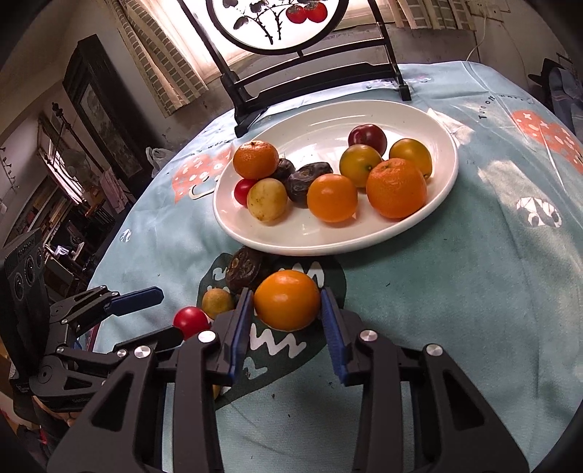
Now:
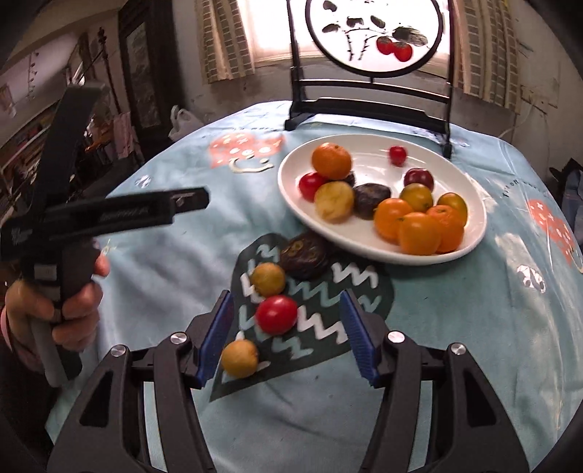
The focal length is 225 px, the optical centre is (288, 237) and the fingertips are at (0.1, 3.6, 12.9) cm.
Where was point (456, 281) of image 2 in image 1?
[432, 247]
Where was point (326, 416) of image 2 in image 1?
[287, 435]
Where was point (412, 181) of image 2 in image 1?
[353, 144]
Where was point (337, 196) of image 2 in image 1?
[261, 197]
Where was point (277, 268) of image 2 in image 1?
[219, 291]
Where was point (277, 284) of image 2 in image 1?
[220, 309]
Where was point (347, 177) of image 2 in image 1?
[278, 168]
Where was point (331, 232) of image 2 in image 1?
[252, 242]
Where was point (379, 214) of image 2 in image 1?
[310, 199]
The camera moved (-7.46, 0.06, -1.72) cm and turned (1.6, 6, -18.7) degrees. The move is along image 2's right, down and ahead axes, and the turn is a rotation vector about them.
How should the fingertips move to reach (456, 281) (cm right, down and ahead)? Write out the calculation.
In image 1: (432, 247)
Lens distortion: too large to triangulate
Estimated depth ≈ 16.1 cm
Right of the camera ≈ 15.4 cm
Down from the camera ≈ 4.0 cm
Offset = (right, down, depth) − fingertips = (15.4, 4.0, 16.1) − (0.1, 3.6, 12.9) = (15.3, 0.4, 3.2) cm
Between the fingers? no
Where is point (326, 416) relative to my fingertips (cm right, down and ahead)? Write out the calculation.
In image 1: (287, 435)
Lens distortion: too large to triangulate
Estimated depth ≈ 10.9 cm
Right of the camera ≈ 2.4 cm
Down from the camera ≈ 11.6 cm
Offset = (right, down, depth) − fingertips = (2.4, 11.6, 10.9) − (0.1, 3.6, 12.9) = (2.3, 8.0, -2.0) cm
Between the fingers? no
